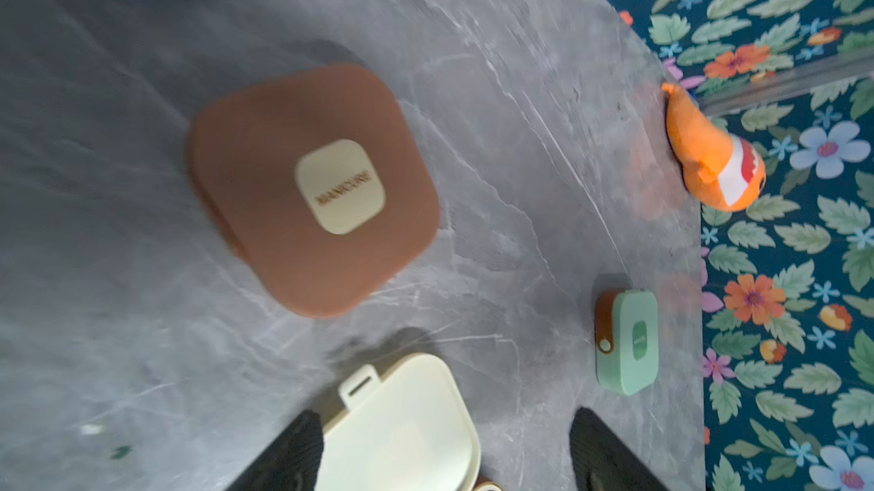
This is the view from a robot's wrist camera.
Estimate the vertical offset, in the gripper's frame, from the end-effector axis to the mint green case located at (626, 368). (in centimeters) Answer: down: 19.4 cm
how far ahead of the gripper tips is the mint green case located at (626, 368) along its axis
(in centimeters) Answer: 19.9 cm
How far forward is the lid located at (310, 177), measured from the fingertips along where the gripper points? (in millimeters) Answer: 90 mm
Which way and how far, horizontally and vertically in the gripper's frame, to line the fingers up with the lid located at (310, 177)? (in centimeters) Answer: left: 6.8 cm and up: 4.2 cm
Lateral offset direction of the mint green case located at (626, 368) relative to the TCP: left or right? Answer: right
